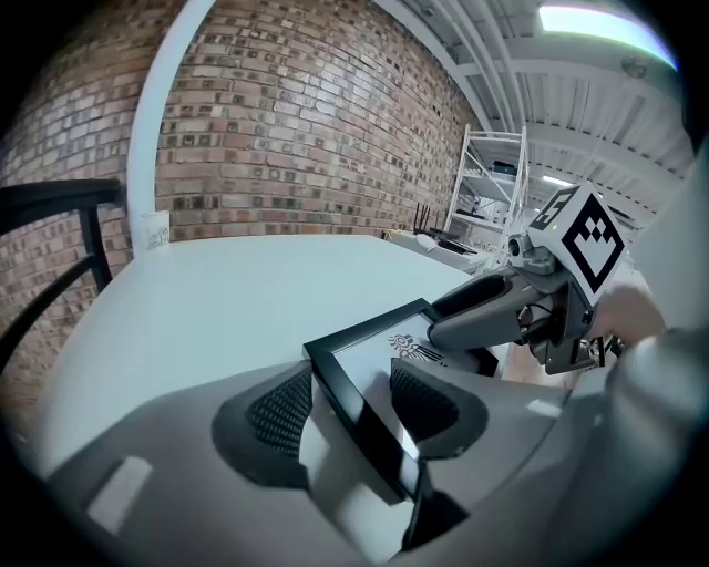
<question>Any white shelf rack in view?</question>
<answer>Yep</answer>
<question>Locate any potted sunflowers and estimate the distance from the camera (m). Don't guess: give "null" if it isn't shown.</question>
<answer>null</answer>
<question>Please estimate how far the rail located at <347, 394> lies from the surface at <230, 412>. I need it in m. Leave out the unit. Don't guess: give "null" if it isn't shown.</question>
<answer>0.07</answer>
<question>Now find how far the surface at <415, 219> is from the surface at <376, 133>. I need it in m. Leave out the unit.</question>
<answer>0.77</answer>
